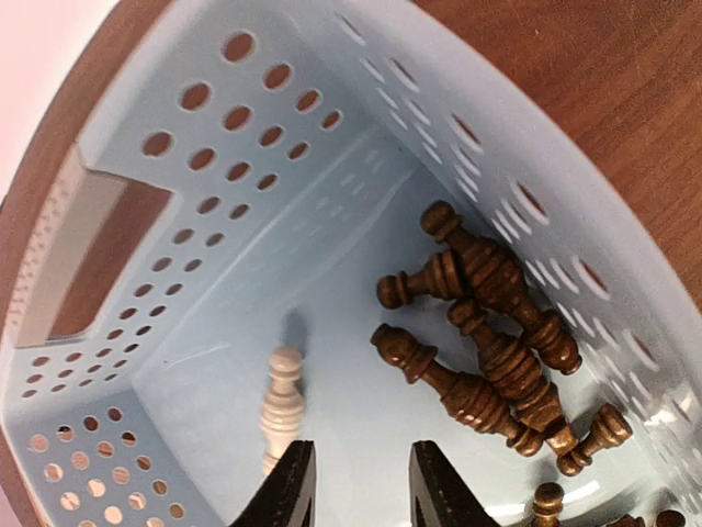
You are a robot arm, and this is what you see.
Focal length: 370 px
Input: Guess how far the handle cut-out near (89, 251) is from the lens. Round it. Reply in plain English.
Output: The handle cut-out near (89, 251) sits about 9 centimetres away.
Input: In the actual world, the basket wall near (219, 166) is how far from the handle cut-out near (89, 251)? Round it. Reply in plain English.
Output: roughly 5 centimetres
Input: Can you estimate how far pixel (485, 219) is from pixel (252, 101)? Round it. Reply in plain English.
Output: I get 7 centimetres.
Input: How far does the camera sit from the basket wall near (219, 166)? Round it. Reply in plain English.
Output: I'd say 10 centimetres.
Input: Estimate the camera's range to pixel (485, 219). Round it. Reply in plain English.
Output: I'd estimate 10 centimetres.
